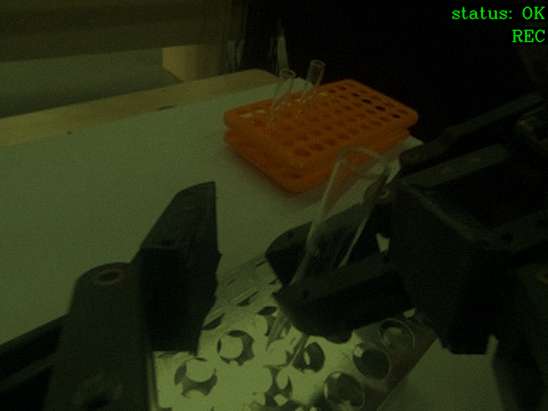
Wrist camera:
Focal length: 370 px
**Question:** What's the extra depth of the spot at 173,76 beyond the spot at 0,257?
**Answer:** 77.3 inches.

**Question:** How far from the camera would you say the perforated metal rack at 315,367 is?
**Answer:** 6.8 inches.

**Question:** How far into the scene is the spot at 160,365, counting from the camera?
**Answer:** 6.4 inches.

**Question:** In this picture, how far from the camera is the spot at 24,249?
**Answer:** 11.1 inches.

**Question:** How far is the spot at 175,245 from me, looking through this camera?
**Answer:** 3.0 inches.

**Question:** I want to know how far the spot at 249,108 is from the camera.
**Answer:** 16.7 inches.

